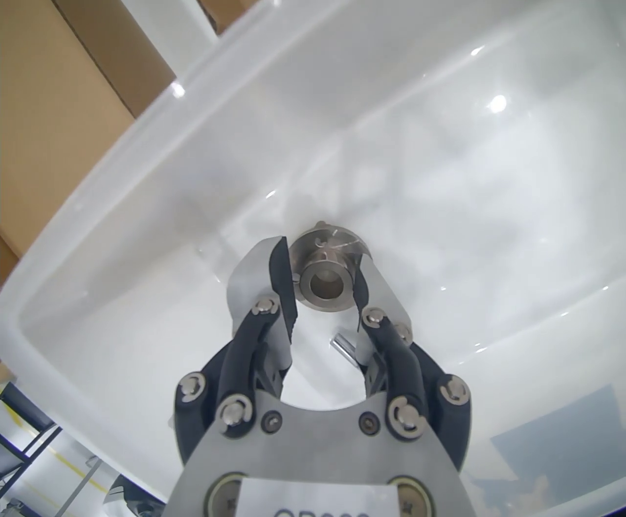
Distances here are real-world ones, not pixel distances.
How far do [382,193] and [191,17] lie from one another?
0.128 metres

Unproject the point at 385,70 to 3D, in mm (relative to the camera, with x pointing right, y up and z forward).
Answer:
(36, 90, 106)

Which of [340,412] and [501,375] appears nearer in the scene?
[340,412]

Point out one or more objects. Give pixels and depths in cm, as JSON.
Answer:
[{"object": "metal flanged hub", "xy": [324, 283], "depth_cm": 12.8}, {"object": "white tray", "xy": [146, 161], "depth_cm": 13.0}, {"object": "small block", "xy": [342, 345], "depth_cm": 16.4}]

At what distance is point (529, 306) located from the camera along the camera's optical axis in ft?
0.466

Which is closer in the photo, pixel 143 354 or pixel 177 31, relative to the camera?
pixel 177 31

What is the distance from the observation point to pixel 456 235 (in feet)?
0.427

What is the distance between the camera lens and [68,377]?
21.0 centimetres

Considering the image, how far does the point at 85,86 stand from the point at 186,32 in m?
0.063

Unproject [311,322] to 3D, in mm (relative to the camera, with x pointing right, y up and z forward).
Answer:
(3, -42, 161)

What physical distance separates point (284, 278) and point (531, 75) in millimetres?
152

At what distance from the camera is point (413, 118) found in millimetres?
111

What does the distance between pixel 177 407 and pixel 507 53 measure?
7.69 inches

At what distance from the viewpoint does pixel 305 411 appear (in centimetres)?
6.3

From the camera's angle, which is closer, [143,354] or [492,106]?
[492,106]

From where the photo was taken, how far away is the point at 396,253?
13.8cm

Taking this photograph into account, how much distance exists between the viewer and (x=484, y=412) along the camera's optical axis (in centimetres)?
17.8

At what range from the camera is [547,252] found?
129 millimetres
